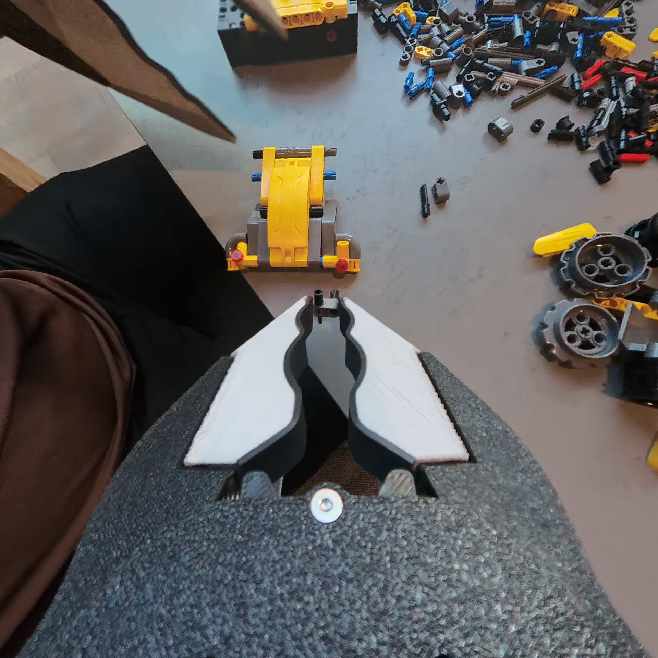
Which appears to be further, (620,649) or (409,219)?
(409,219)

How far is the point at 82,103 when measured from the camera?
3.784 ft

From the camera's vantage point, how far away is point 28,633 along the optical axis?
211mm

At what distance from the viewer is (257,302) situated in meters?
0.40

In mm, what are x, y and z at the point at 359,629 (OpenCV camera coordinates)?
(4, 42, 38)

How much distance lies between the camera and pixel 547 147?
19.0 centimetres

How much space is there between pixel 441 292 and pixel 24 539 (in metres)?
0.32

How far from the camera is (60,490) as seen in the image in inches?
8.07

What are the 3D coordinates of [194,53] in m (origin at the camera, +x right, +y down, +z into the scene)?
(-0.115, -0.234, 0.235)

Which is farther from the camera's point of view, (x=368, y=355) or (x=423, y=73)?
(x=423, y=73)

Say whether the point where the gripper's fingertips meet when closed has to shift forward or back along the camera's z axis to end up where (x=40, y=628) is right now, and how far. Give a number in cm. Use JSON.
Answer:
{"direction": "back", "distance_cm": 11.1}

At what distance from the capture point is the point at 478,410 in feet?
0.25

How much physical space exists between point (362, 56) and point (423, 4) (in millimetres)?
64

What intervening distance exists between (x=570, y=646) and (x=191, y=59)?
0.37 m

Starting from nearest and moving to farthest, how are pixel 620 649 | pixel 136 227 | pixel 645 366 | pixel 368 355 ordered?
1. pixel 620 649
2. pixel 368 355
3. pixel 645 366
4. pixel 136 227

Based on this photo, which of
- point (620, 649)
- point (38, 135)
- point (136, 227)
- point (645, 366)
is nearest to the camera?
point (620, 649)

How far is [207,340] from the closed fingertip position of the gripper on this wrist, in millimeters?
218

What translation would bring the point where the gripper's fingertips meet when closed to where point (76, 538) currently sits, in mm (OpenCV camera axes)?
(-198, 179, 64)

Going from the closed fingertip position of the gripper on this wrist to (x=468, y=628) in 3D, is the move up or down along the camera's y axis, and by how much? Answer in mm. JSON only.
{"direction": "down", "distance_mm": 56}

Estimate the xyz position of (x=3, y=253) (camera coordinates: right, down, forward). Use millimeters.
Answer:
(-378, -87, 321)

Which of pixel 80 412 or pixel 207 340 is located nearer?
pixel 80 412

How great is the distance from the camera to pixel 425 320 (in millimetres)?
172

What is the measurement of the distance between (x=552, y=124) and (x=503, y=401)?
0.20 meters

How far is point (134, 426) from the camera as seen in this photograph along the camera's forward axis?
10.24 inches

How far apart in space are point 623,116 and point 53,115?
182.1 centimetres

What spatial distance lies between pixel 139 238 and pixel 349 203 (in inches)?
11.82

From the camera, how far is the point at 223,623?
39 mm
